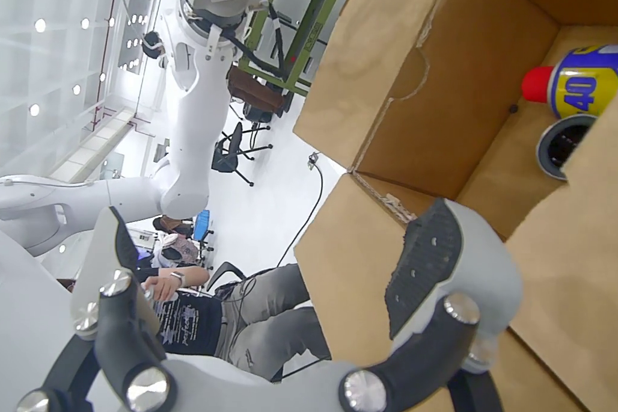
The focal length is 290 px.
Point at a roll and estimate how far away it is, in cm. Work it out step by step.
Location: (561, 146)
Endpoints: (545, 172), (574, 116)
Apparent span = √((574 - 545)² + (172 - 116)²) = 63 px
Real span ≈ 4.6 cm
Distance from the camera = focal length × real span / apparent span = 290 × 4.6 / 63 = 21.2 cm
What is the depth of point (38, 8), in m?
4.163
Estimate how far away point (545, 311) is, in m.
0.123
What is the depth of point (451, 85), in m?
0.292
